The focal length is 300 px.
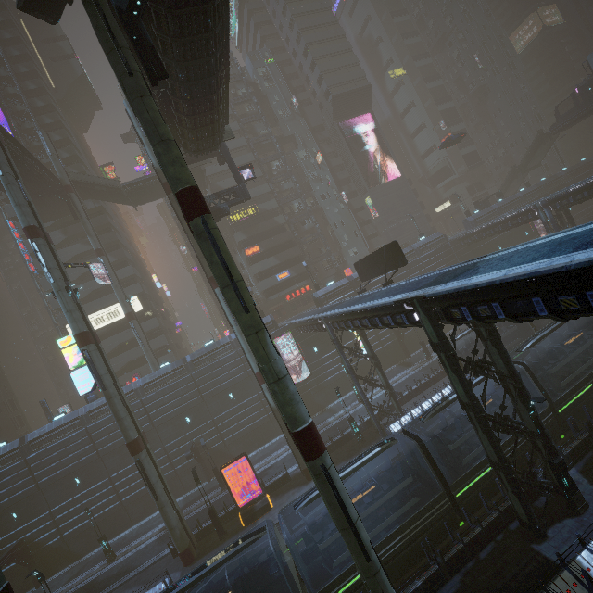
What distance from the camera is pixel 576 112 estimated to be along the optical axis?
4669 cm

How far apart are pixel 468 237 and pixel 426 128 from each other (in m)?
43.2

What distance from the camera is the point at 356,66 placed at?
57000mm

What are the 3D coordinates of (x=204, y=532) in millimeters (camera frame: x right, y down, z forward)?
(-7603, 19448, 24453)

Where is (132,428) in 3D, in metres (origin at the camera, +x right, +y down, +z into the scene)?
(-12.50, 10.10, 22.67)

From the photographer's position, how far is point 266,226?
50.1 metres

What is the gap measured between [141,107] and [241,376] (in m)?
31.3

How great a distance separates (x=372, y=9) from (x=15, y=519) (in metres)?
115

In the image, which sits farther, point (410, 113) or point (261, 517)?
point (410, 113)

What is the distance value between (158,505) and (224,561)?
457 inches

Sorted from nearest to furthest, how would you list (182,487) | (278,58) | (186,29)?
(186,29), (182,487), (278,58)

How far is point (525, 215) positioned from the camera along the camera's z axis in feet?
121

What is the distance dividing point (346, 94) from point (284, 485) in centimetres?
6303

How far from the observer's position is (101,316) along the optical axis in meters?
43.9

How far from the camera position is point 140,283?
49.9 m

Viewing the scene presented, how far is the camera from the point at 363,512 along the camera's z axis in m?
14.4

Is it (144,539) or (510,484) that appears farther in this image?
(144,539)

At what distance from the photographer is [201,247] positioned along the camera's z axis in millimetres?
10609

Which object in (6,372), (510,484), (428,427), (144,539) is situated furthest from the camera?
(6,372)

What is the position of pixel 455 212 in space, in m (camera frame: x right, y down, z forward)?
(40.43, -21.33, 75.44)

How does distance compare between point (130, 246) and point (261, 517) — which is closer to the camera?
point (261, 517)

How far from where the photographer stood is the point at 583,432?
1598 centimetres

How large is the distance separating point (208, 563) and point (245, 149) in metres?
53.6
